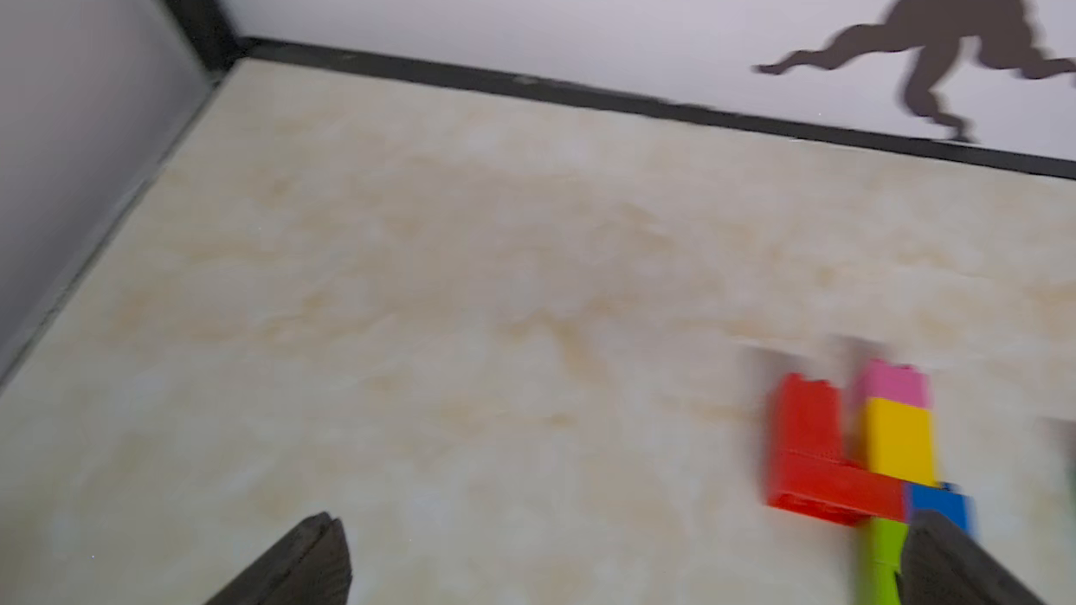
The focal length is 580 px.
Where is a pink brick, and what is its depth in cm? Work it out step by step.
Position in the image: (886, 382)
Edges: (862, 376), (928, 389)
Apparent size = √((928 - 862)² + (389 - 376)²) = 67 px
Actual size ≈ 3.7 cm
Distance from the camera = focal length × actual size / apparent size = 580 × 3.7 / 67 = 32.0 cm
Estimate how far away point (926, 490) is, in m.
0.292
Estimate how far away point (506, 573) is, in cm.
29.1
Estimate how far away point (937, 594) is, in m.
0.086
